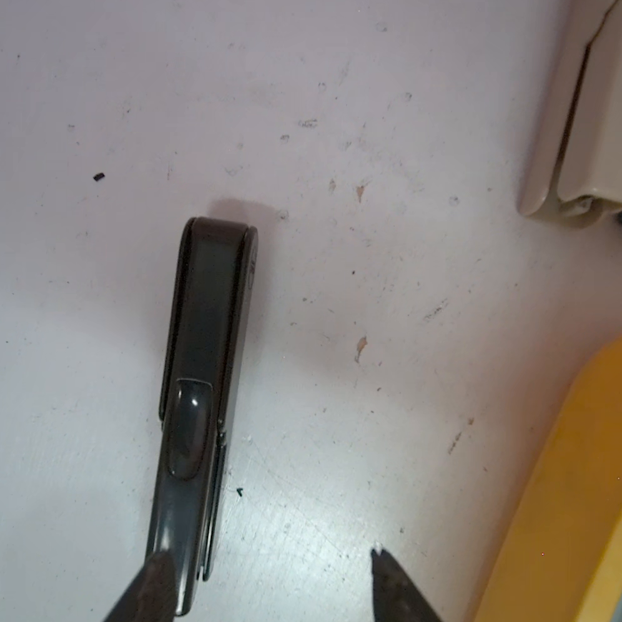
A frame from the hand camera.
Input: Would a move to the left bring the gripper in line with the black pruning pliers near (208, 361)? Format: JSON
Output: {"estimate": true}
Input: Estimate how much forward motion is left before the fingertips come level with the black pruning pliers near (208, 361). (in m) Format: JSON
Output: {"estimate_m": 0.072}
